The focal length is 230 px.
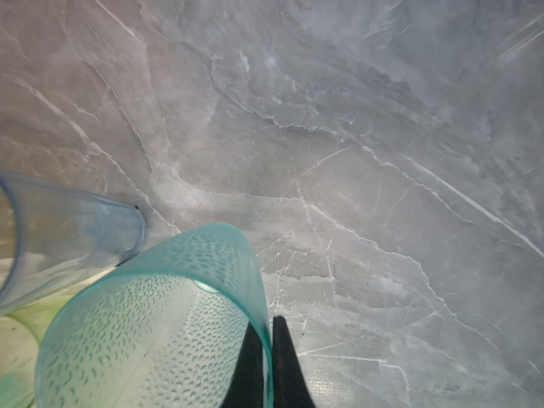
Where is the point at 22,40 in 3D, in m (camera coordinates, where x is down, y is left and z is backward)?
(-0.182, 0.295, -0.265)

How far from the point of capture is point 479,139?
26.3cm

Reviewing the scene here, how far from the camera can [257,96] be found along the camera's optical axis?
0.26 metres

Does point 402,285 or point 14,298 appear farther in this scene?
point 402,285

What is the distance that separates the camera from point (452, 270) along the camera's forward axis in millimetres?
253

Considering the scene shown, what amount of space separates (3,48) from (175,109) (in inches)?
8.50

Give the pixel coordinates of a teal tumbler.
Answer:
[151,318]

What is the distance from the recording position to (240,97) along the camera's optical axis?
10.37 inches

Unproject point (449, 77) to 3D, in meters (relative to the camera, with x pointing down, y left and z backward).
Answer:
(-0.141, -0.211, -0.267)

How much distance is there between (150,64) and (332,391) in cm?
39.5

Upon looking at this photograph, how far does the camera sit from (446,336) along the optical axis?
9.80 inches

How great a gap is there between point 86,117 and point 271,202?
23.1 centimetres

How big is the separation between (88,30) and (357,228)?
382 mm

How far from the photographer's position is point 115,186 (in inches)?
10.07

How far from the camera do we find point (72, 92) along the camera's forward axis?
262 millimetres

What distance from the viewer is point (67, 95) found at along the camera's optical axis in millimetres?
261
